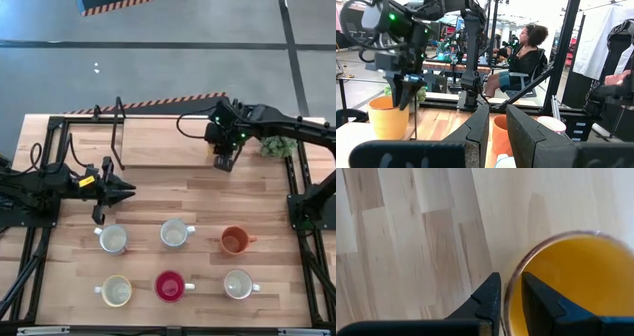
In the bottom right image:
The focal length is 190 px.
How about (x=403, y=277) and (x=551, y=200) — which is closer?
(x=551, y=200)

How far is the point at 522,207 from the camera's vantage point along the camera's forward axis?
0.206 meters

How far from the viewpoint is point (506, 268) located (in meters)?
0.205

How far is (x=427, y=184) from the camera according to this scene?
0.822 ft

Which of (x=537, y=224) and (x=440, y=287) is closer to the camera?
(x=537, y=224)

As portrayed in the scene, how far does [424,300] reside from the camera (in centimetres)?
25.1

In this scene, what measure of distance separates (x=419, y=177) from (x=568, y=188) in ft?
0.604

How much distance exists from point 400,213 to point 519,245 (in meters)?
0.158

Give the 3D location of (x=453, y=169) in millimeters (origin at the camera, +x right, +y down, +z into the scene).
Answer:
(-42, -108, 251)

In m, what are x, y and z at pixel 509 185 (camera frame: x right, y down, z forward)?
(0.027, -0.072, 0.206)

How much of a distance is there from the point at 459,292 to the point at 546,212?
0.145 meters

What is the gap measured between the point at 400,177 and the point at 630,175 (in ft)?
0.912

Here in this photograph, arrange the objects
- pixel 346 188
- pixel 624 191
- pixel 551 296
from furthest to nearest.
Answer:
pixel 346 188
pixel 624 191
pixel 551 296

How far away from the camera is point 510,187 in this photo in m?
0.206

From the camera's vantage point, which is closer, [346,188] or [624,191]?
[624,191]

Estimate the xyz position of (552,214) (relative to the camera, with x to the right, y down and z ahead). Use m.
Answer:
(0.074, -0.040, 0.206)

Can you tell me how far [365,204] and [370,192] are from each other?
0.016m

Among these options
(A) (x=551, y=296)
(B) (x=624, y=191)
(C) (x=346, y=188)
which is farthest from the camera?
(C) (x=346, y=188)

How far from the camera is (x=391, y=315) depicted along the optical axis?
251 mm

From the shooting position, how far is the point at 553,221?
20.6 cm

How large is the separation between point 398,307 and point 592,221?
0.256 meters

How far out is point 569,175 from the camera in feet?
0.674

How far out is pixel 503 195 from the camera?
20.6 centimetres
